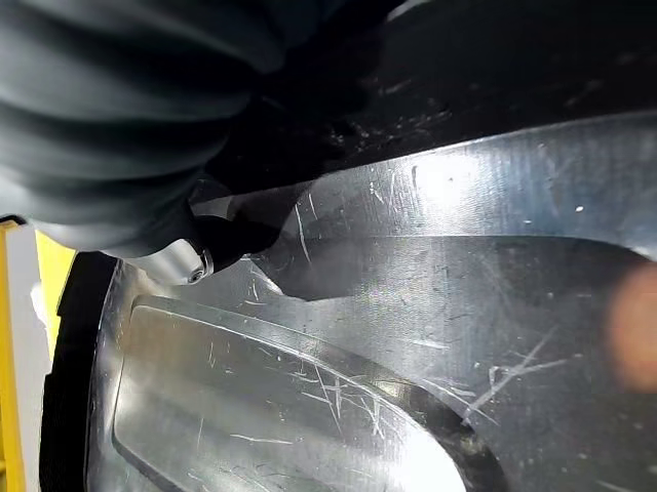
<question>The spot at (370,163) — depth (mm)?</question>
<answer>97</answer>
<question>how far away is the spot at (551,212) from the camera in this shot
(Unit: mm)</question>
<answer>70</answer>
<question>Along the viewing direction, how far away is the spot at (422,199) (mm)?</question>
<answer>86</answer>
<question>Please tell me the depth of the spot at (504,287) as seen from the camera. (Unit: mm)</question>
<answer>75</answer>
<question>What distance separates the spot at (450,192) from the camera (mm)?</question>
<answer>82</answer>
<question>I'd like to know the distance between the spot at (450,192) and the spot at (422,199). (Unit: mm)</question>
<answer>7</answer>
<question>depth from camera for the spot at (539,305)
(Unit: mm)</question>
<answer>71</answer>
